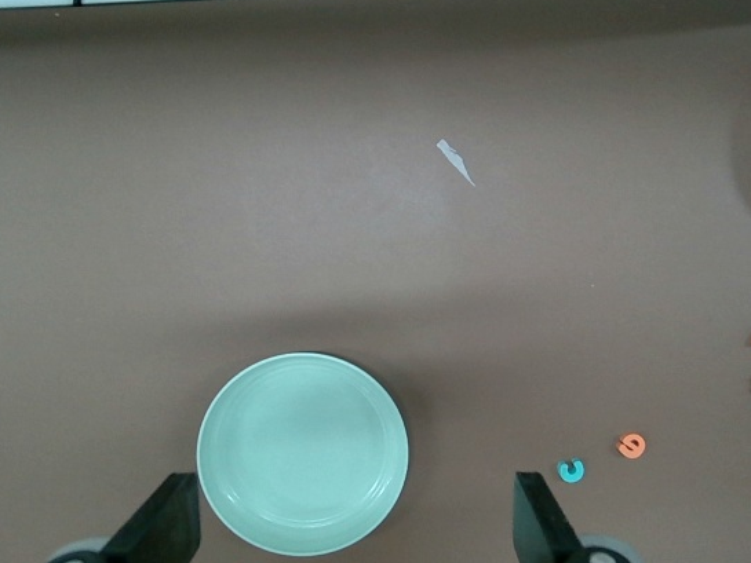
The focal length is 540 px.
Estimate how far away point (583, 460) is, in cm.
54.1
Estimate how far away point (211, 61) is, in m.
0.494
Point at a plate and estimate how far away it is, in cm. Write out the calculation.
Pixel: (302, 442)
Endpoints: (197, 454), (407, 454)
Size in pixels = 407 - 197 = 210 px
Physical size ~ 19.7 cm
Depth = focal length * physical size / size in pixels = 540 * 19.7 / 210 = 50.7 cm
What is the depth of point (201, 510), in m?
0.525
